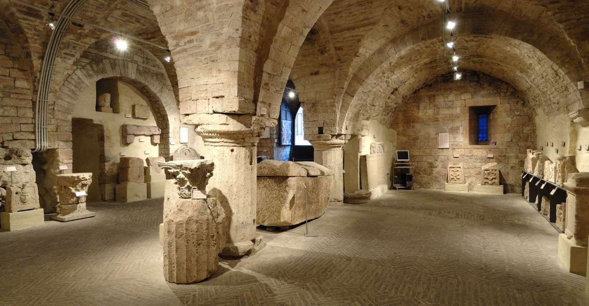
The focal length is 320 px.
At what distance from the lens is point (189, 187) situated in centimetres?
378

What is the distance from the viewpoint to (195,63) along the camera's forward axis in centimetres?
422

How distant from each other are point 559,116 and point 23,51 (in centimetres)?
1217

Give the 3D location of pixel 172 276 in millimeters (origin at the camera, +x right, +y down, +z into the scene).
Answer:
(-1314, 1339, 3477)

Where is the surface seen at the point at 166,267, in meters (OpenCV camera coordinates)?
(-1.39, 1.24, 3.50)

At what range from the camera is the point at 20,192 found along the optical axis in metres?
6.26

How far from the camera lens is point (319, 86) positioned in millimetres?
8211

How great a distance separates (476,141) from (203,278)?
11.1 meters

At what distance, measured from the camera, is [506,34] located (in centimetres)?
675

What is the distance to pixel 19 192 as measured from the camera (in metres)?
6.25

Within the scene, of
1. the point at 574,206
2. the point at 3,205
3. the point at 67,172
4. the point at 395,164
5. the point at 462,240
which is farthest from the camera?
the point at 395,164

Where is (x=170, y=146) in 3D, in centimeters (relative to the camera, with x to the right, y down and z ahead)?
(-410, -20, 1062)

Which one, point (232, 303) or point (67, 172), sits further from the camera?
point (67, 172)

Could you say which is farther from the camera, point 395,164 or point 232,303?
point 395,164

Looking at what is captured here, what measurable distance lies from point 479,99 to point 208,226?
10718 mm

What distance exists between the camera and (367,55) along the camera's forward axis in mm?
8062

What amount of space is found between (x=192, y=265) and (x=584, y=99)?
7400 mm

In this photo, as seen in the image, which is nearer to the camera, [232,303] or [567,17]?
[232,303]

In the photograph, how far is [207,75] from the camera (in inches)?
163

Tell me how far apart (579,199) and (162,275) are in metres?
5.05

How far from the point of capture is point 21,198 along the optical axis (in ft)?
20.5

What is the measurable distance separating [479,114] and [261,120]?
9.98m

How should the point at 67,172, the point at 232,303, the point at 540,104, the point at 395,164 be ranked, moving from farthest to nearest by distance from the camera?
the point at 395,164 > the point at 540,104 > the point at 67,172 > the point at 232,303
